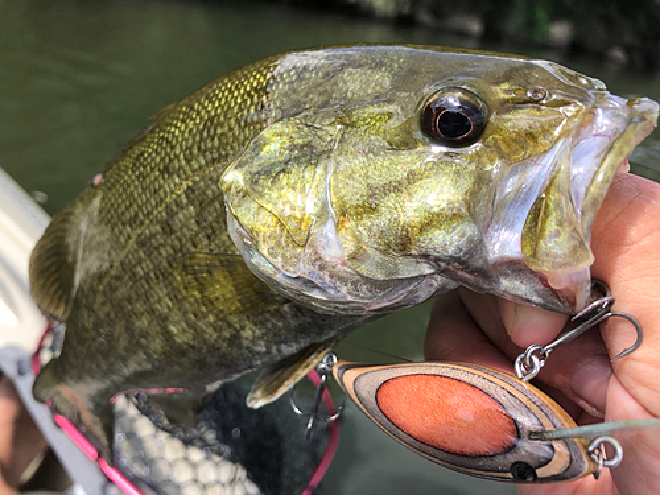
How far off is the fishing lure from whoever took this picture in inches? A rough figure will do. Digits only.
5
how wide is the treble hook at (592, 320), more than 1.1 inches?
no
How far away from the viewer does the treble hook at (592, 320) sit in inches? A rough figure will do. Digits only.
5
